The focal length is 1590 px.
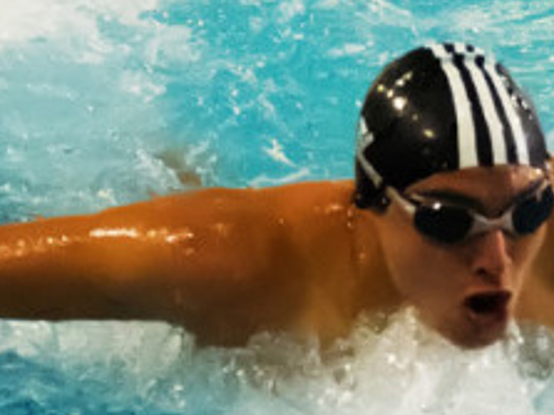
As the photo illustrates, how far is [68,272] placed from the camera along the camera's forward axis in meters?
2.76

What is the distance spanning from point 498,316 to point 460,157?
0.97 ft

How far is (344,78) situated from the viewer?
482cm

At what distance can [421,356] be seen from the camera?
314cm

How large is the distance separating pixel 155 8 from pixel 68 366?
213cm

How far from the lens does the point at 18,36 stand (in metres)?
5.08

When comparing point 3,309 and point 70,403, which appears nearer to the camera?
point 3,309

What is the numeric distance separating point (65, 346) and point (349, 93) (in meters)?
1.60

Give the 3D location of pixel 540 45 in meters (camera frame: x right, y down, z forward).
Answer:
(0.83, -0.51, 5.04)

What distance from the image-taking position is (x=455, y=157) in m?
2.66

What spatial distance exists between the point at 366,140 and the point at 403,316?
0.39m

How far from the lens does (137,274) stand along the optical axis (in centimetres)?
280

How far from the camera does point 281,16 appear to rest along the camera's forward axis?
5207mm

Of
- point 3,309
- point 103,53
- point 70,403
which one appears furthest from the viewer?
point 103,53

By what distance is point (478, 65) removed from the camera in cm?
279

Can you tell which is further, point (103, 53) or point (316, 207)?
point (103, 53)

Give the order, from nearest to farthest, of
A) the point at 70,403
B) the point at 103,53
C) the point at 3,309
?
the point at 3,309 < the point at 70,403 < the point at 103,53

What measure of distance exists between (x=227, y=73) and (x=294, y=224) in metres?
1.98

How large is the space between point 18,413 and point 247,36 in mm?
2081

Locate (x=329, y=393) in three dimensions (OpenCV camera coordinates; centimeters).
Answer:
(10, 37, 317)

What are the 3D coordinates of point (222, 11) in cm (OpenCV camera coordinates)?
(-18, -65, 525)

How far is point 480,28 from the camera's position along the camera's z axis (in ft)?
16.9
